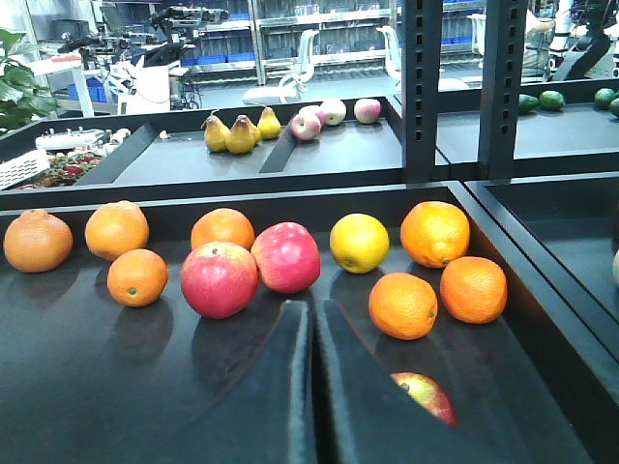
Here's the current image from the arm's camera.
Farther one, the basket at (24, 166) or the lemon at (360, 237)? the basket
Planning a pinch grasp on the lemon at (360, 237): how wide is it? 8.2 centimetres
